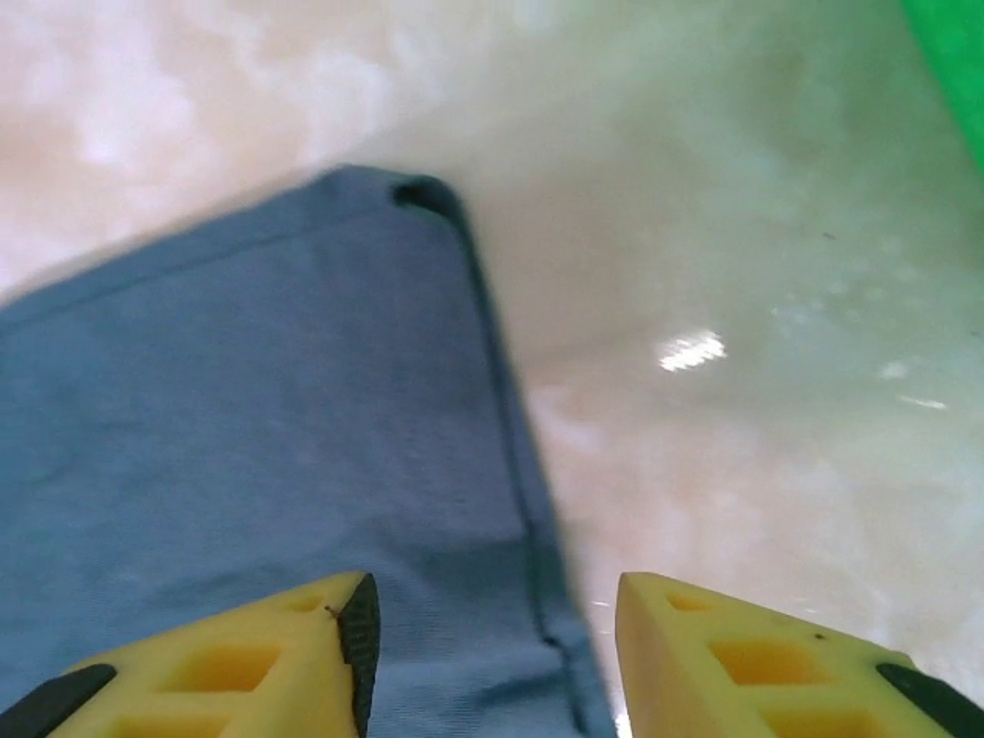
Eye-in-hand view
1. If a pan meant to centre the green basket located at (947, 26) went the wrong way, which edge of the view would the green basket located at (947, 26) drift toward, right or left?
right
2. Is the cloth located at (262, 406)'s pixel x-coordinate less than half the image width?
yes
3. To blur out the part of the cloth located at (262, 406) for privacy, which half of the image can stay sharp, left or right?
right
